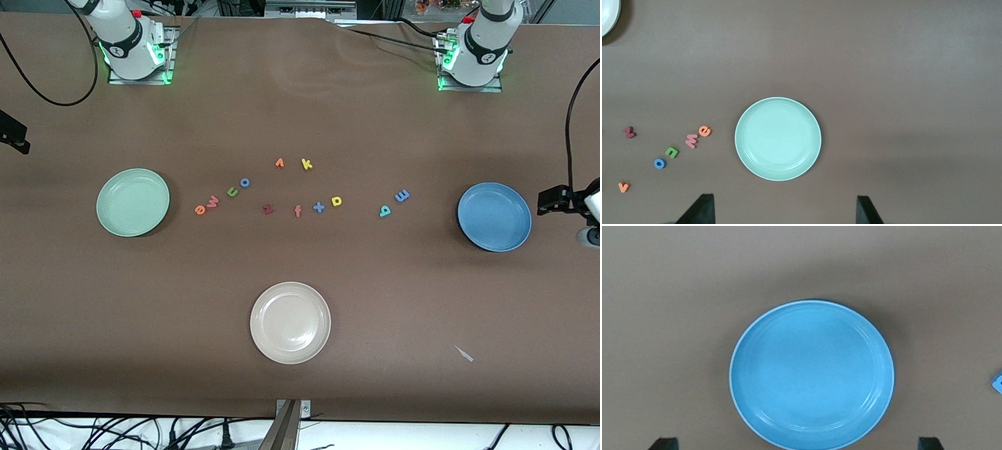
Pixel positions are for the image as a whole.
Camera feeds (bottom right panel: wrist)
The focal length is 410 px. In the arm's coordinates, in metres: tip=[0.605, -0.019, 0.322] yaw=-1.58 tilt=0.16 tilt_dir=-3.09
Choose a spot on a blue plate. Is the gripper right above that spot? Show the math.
Blue plate: at (813, 376)
Spot straight below the gripper: (813, 278)
Gap right in the picture ≈ -0.004 m
Gap up in the picture ≈ -0.123 m
Picture right, in the arm's axes = (cos(yaw), sin(yaw)) = (cos(-1.58), sin(-1.58)) = (-0.009, -1.000)
Picture up, in the arm's axes = (-sin(yaw), cos(yaw)) = (1.000, -0.009)
Move = gap right · picture right + gap up · picture up = -0.004 · (-0.009, -1.000) + (-0.123) · (1.000, -0.009) = (-0.123, 0.005) m
Target = tip + move = (0.605, -0.019) + (-0.123, 0.005) = (0.482, -0.014) m
Length of the move = √((-0.123)² + 0.005²) = 0.123 m
Lined up (within 0.02 m)? 0.123 ≥ 0.02, so no
